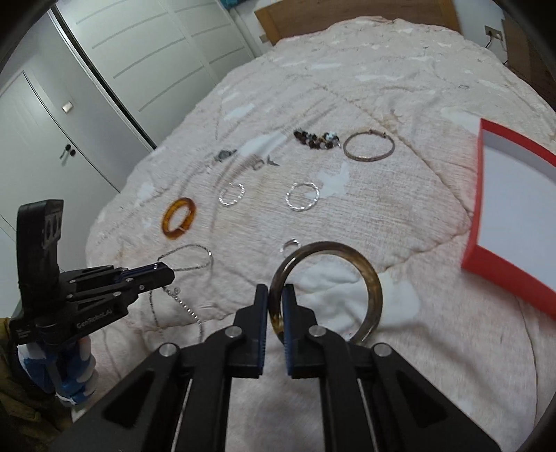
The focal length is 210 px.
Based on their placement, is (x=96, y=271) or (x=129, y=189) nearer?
(x=96, y=271)

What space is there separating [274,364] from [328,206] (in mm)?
160

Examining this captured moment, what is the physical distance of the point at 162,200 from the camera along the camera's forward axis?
40.4 centimetres

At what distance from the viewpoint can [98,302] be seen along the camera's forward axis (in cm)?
10.6

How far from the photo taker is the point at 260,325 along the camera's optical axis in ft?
0.272

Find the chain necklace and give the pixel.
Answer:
(188, 261)

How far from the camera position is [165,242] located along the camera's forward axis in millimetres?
321

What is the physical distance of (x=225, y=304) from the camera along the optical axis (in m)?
0.206

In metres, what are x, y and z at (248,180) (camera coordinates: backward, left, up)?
(-0.298, 0.037, 0.077)

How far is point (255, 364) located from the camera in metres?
0.064

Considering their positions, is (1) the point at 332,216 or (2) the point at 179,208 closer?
(1) the point at 332,216

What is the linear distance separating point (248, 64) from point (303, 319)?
4.753 feet

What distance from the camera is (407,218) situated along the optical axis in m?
0.170

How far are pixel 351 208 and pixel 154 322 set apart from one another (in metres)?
0.281

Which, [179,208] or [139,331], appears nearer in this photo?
[139,331]

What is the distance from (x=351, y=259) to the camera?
0.126 metres

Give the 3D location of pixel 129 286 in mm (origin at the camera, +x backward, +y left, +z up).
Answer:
(-145, 122, -44)

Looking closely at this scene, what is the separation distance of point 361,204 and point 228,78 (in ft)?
3.953
